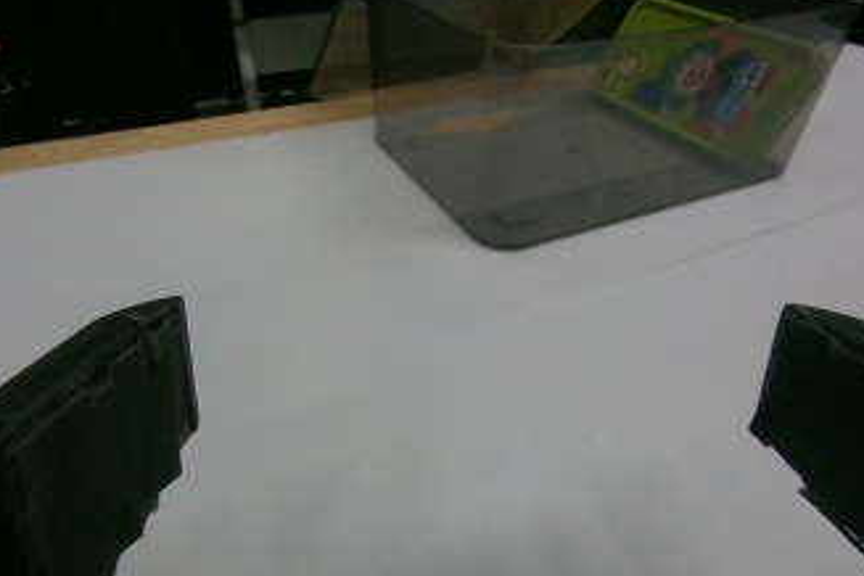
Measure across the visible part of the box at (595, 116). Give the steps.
Physical size ≈ 25.5 cm
Edge pixels: (376, 116), (807, 116)
Size in the image = 807 - 376 = 431 px
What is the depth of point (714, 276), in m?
0.276
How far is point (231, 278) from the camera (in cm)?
27.1
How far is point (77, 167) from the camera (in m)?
0.359
